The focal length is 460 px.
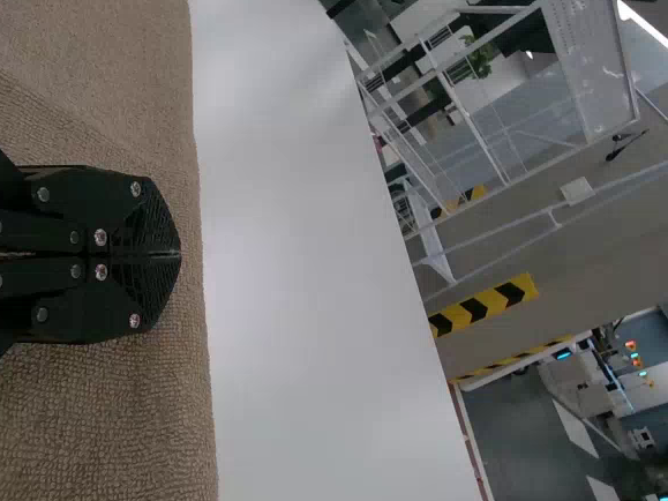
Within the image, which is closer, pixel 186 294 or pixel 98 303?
pixel 98 303

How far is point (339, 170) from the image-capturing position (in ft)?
1.777

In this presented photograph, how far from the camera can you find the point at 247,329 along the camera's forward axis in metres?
0.267

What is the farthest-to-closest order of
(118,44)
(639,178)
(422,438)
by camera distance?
(639,178) → (422,438) → (118,44)

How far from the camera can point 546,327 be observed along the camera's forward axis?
2.445 meters

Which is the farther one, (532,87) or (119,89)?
(532,87)

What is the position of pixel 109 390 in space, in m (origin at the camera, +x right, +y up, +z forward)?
(-0.083, -0.052, 0.167)

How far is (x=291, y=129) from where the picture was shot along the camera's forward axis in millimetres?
481

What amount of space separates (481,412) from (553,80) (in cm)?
221.1

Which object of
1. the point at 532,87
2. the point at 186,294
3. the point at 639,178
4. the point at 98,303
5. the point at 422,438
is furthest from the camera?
the point at 532,87

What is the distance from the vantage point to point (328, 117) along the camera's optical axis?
612 mm

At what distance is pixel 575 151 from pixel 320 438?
1882 mm

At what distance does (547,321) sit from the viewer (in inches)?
94.35

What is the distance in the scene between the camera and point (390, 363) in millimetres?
402

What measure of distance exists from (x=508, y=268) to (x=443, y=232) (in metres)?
0.453

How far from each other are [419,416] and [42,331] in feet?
1.129

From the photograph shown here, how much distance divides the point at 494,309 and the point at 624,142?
970 mm

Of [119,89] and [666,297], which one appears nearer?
[119,89]

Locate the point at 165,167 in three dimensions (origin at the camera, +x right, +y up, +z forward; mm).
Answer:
(-92, 45, 248)

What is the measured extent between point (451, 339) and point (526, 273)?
1.768 feet

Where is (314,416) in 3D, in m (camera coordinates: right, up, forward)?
(-0.012, -0.103, 0.280)

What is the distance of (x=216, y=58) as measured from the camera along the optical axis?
0.417 meters

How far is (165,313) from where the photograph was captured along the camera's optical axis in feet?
0.643
